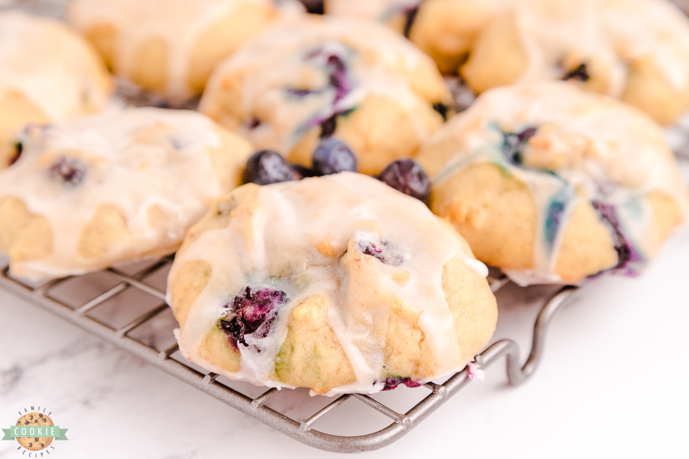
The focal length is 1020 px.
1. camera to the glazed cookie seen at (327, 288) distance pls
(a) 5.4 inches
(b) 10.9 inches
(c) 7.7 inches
(c)
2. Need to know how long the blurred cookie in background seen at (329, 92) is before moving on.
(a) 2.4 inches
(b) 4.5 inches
(a)
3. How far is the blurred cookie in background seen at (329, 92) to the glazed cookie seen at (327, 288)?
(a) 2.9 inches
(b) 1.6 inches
(a)
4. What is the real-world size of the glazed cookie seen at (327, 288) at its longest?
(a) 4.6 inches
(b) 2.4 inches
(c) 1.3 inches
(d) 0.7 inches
(b)
